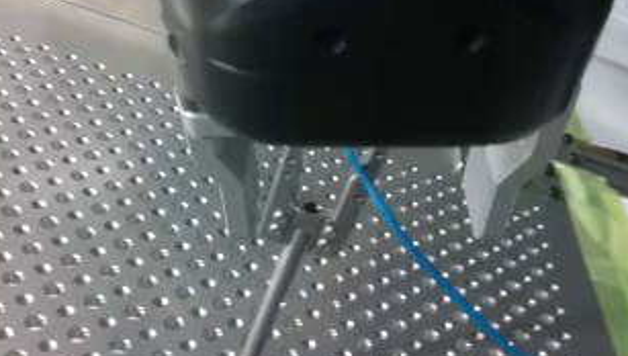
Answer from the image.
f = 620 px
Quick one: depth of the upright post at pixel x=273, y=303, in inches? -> Roughly 10.1 in.
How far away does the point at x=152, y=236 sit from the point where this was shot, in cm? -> Roughly 35.1 cm from the viewpoint.
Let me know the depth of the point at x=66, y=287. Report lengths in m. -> About 0.310 m from the camera.
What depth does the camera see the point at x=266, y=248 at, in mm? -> Approximately 366 mm.
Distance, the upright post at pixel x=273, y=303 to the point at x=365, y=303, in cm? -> About 11.3 cm apart.
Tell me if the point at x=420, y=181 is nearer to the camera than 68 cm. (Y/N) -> Y
